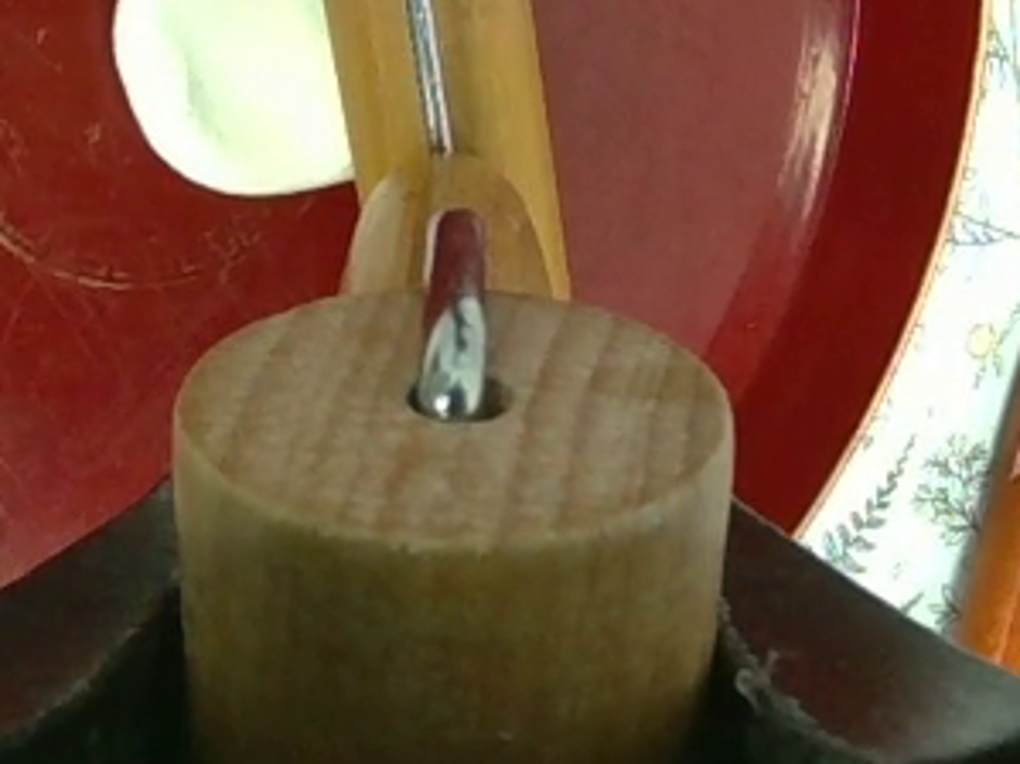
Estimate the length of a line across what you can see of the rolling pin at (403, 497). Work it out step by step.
Actual size ≈ 3.1 cm
Edges: (175, 497), (728, 497)
Apparent size = 728 - 175 = 553 px
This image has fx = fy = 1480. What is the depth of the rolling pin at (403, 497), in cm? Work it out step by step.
Distance from the camera = focal length × actual size / apparent size = 1480 × 3.1 / 553 = 8.3 cm
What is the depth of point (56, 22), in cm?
22.6
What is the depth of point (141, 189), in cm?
23.8
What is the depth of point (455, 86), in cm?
20.3
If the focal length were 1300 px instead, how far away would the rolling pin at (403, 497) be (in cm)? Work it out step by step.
Distance from the camera = focal length × actual size / apparent size = 1300 × 3.1 / 553 = 7.3 cm
